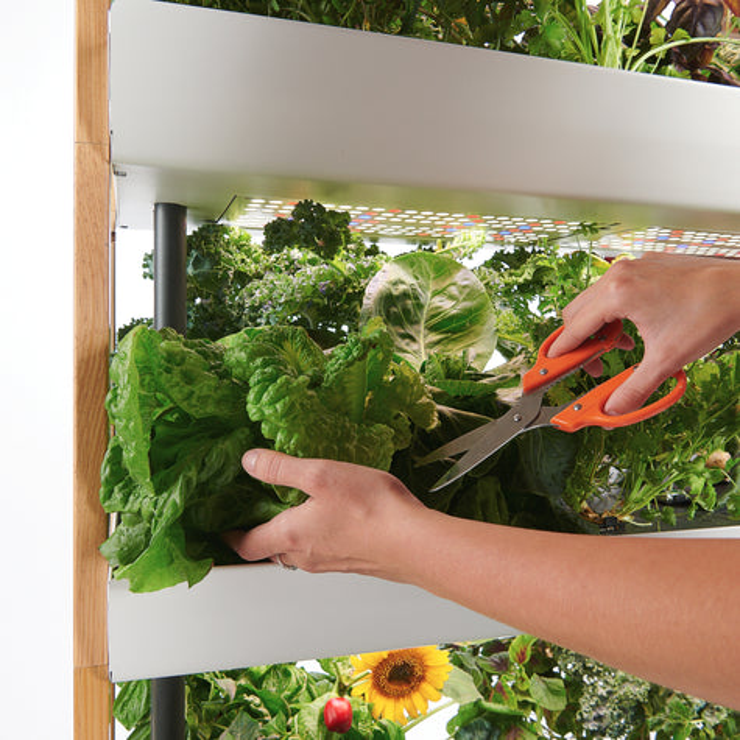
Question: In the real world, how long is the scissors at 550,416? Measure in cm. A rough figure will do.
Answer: 20cm

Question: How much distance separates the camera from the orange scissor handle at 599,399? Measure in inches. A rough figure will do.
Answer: 32in

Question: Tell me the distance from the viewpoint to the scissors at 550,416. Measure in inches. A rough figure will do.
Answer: 32in

